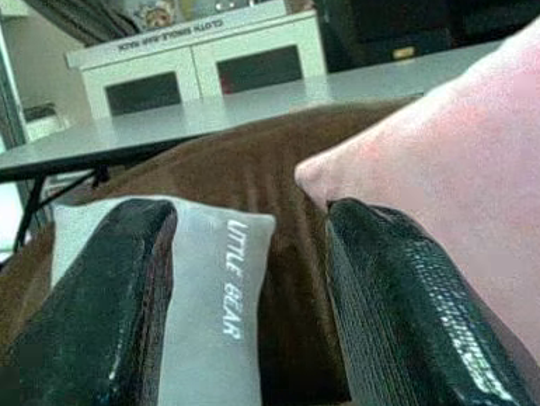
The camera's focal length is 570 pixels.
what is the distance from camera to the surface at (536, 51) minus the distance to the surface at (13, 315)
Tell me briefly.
Close to -0.333 meters.
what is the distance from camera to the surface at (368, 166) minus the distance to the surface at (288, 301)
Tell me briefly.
Close to -0.356 meters.
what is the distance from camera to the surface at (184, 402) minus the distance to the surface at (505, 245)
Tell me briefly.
Close to 0.203 meters.
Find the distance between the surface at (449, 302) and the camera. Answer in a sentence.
The depth is 0.069 meters.
